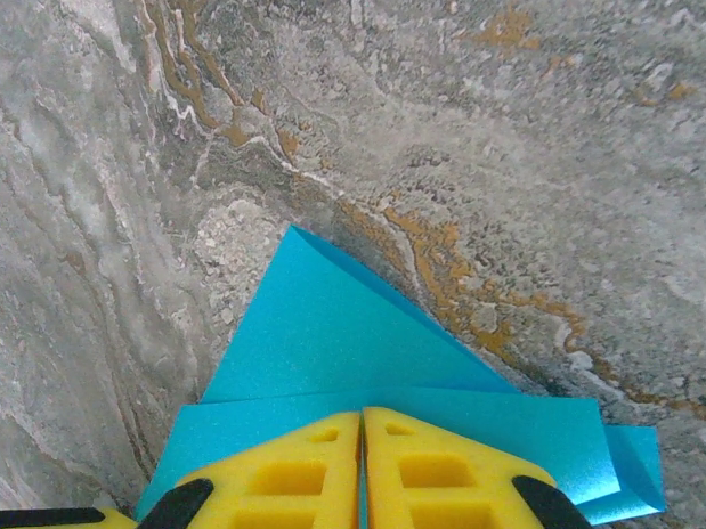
Q: What distance separates the surface at x=502, y=104 from the camera?
A: Close to 75 mm.
Q: As seen in the photo, which lies farther from the camera: the surface at x=137, y=107 or the surface at x=5, y=380?
A: I think the surface at x=5, y=380.
Q: Relative to the camera, is the surface at x=104, y=328 farther off than the surface at x=317, y=237?
A: Yes
